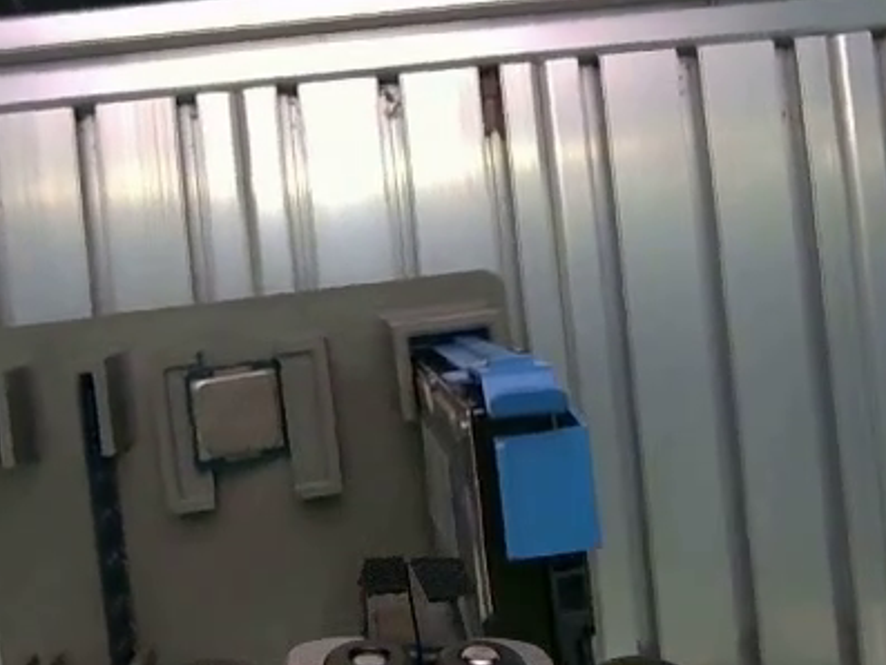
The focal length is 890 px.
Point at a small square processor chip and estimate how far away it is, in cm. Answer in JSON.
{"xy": [237, 409], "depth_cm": 32.7}
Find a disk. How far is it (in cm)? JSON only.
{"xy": [532, 460], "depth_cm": 18.8}
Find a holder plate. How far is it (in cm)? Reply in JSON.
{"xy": [224, 608], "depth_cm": 33.5}
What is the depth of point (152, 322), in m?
0.337
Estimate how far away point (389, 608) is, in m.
0.144
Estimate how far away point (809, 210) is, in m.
0.355
